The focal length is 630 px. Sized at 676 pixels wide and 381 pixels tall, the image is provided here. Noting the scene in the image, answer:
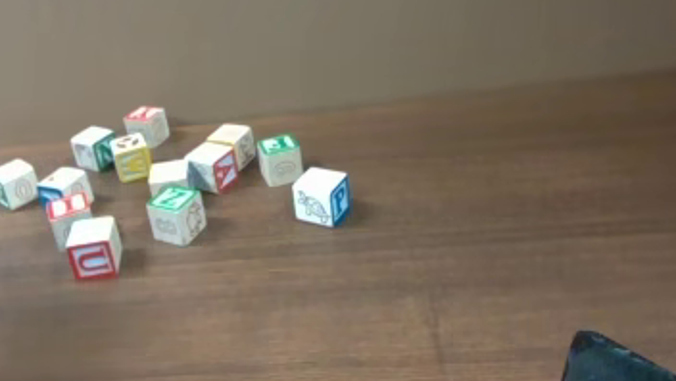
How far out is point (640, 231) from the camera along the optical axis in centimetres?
42.7

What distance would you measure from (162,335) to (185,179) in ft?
0.469

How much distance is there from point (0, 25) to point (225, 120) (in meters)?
0.242

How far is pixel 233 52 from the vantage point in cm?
60.3

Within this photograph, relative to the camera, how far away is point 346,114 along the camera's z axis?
24.41 inches

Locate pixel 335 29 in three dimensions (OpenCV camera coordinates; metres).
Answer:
(-0.004, -0.156, 0.599)

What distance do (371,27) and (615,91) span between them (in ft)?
0.772

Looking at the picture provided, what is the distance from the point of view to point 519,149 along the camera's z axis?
53.1 cm

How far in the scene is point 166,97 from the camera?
0.621m

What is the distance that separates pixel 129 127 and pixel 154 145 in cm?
2.9

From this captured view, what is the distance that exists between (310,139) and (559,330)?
29.1 cm

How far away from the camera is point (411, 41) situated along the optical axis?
61.2 cm

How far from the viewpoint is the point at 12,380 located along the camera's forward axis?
1.129 feet

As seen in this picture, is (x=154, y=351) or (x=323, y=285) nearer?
(x=154, y=351)

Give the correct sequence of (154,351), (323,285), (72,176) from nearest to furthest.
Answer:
(154,351), (323,285), (72,176)

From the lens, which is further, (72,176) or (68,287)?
(72,176)

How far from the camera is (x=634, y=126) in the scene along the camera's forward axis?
0.552 meters

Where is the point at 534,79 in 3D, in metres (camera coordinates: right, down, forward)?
(0.195, -0.112, 0.644)

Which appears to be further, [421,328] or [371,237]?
[371,237]

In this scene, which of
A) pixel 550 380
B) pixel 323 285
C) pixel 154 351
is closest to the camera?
pixel 550 380

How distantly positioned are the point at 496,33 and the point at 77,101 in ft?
1.400

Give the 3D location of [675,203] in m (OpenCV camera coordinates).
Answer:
(0.226, 0.007, 0.452)

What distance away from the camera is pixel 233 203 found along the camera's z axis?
1.613 ft
